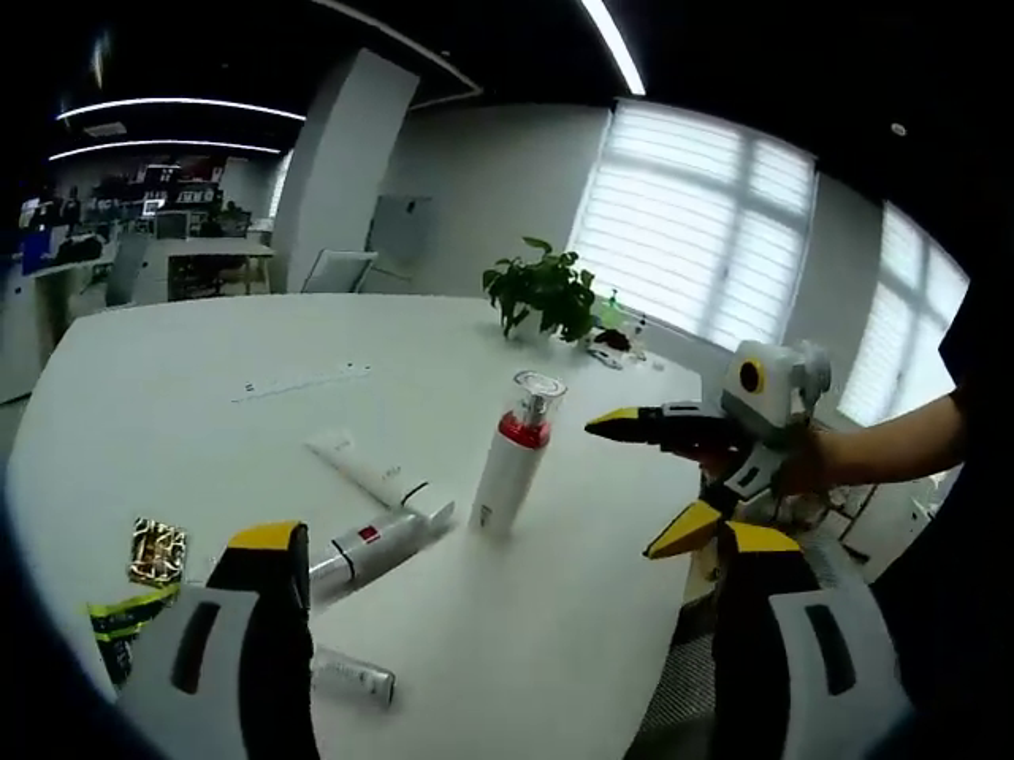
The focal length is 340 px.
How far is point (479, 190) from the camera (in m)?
2.748
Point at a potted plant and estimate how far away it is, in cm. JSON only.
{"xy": [547, 293], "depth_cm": 95.2}
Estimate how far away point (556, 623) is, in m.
0.229
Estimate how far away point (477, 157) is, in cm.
270.4
